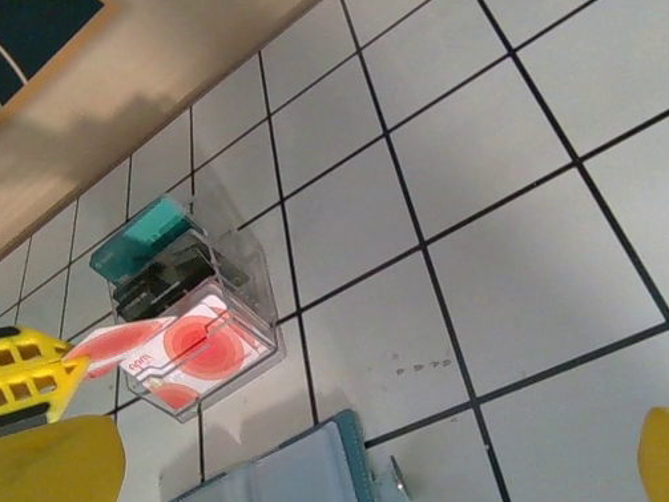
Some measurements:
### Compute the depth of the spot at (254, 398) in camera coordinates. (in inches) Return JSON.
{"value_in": 14.1}

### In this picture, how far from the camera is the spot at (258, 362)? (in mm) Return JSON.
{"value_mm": 355}

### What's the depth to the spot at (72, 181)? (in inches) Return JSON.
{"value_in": 26.8}

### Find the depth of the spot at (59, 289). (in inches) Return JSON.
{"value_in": 23.2}

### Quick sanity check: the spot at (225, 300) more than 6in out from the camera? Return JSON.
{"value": true}

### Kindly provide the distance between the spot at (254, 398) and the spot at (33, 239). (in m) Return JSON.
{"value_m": 0.476}

